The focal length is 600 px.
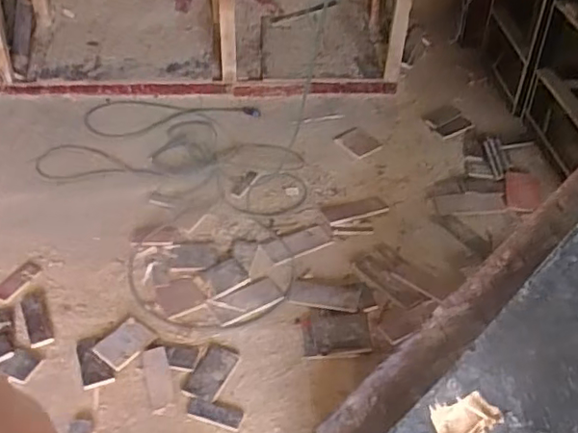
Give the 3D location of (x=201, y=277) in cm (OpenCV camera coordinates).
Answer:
(-30.4, 21.3, 208.3)

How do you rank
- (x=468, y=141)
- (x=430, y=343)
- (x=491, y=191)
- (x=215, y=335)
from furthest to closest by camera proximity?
(x=468, y=141)
(x=491, y=191)
(x=215, y=335)
(x=430, y=343)

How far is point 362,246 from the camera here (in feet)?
7.149

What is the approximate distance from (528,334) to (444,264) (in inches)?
45.04

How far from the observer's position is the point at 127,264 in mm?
2125

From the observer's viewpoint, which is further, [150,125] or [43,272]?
[150,125]

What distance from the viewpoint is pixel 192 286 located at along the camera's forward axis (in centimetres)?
205.3

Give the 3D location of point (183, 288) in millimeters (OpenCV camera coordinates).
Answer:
(-363, 247, 2058)

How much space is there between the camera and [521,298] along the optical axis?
1046mm

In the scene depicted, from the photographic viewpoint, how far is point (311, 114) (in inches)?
114.83

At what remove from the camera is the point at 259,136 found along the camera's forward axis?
8.936 feet

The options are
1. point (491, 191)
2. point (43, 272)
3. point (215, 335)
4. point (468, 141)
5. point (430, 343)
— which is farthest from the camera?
point (468, 141)

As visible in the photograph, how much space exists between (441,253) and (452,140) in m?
0.772

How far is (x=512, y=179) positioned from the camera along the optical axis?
8.149ft

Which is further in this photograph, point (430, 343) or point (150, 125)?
point (150, 125)

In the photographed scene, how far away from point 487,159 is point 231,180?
44.11 inches

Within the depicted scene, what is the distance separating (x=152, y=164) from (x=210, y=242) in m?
0.623

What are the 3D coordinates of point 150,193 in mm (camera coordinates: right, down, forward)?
(-559, -92, 2420)

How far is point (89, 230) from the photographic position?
2184 mm

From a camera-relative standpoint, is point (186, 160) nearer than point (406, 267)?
No

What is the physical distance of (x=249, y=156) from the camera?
2.576 m

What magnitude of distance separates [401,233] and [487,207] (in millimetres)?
390

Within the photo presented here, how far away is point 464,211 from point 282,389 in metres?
1.092
